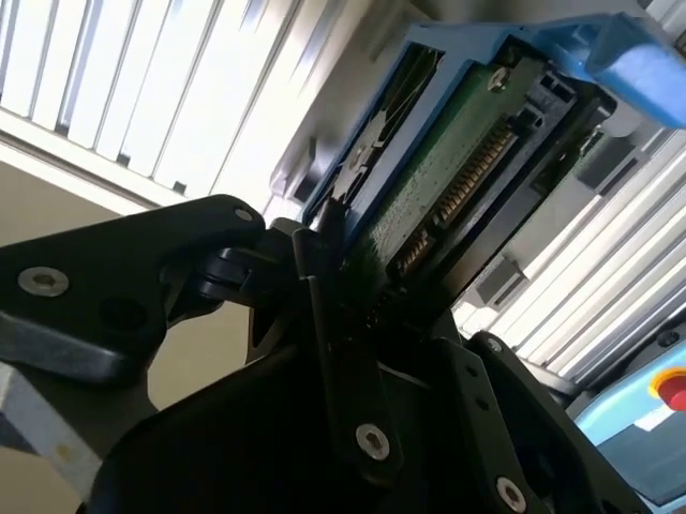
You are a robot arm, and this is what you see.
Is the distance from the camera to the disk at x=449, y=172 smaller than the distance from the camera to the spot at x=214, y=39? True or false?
True.
